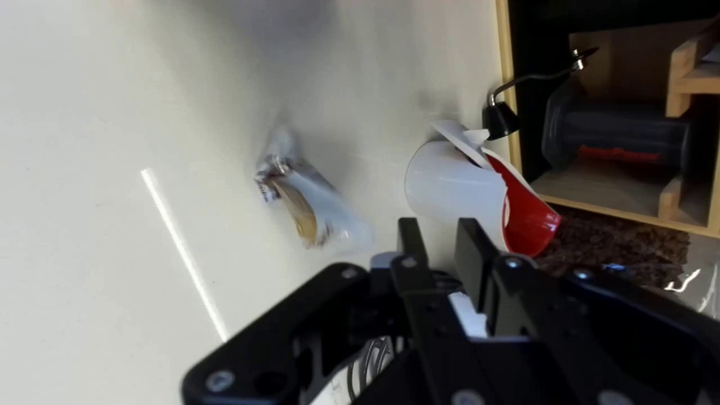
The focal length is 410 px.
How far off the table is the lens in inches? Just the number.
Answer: 10.3
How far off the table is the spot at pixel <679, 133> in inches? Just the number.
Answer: 6.0
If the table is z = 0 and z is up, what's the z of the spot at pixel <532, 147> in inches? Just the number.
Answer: 0.9
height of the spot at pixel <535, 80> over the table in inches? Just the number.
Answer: 1.0
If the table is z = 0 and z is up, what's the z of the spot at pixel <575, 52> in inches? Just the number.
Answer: 1.6
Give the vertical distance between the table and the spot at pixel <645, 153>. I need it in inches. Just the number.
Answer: 4.9
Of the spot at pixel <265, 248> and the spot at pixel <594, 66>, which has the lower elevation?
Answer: spot at pixel <265, 248>
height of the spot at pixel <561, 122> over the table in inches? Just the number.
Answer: 1.9
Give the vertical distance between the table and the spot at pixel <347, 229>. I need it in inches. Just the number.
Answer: 0.0
